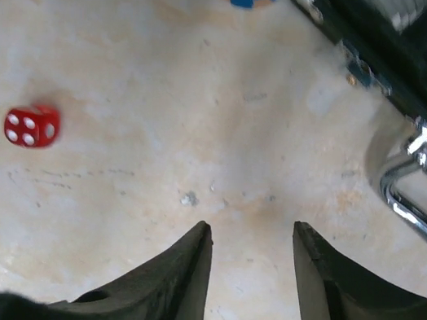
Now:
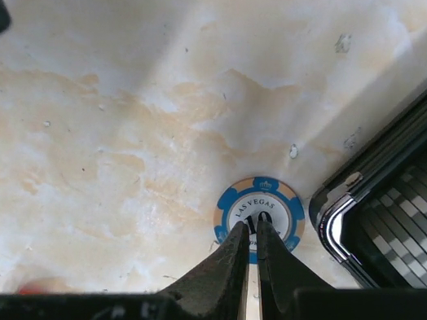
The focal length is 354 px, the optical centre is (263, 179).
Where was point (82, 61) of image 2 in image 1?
out of view
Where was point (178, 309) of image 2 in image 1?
on the gripper
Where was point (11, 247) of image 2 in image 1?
[21, 61]
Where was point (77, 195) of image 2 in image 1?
[77, 3]
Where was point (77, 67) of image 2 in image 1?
out of view
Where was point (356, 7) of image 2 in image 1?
out of view
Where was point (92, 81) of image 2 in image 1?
out of view
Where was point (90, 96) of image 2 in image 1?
out of view
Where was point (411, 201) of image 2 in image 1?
out of view
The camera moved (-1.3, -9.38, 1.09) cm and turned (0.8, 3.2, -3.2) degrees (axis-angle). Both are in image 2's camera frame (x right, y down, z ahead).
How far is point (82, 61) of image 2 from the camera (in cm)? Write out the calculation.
Match in image 1: out of view, so can't triangulate
Depth ≈ 13.8 cm
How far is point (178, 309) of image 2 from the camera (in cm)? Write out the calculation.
Match in image 1: it moves with the camera, so can't triangulate
Depth ≈ 4.0 cm
